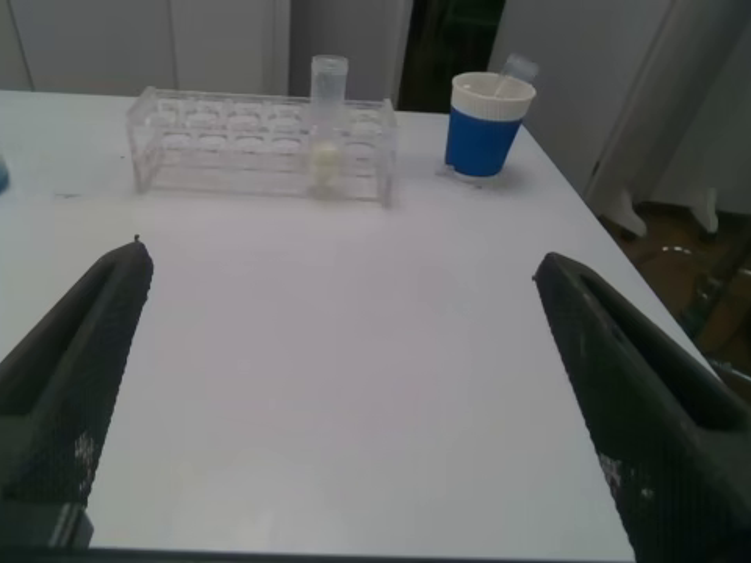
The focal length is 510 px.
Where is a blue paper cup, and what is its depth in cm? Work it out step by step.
Position in the image: (487, 94)
Edges: (484, 175), (494, 74)
Span in the image = √((494 - 484)² + (175 - 74)²) = 101 px
True span ≈ 10.0 cm
Depth = focal length · true span / span in the image = 510 · 10.0 / 101 = 50.5 cm
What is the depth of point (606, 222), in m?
1.71
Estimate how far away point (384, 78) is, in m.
1.18
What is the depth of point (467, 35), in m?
2.32
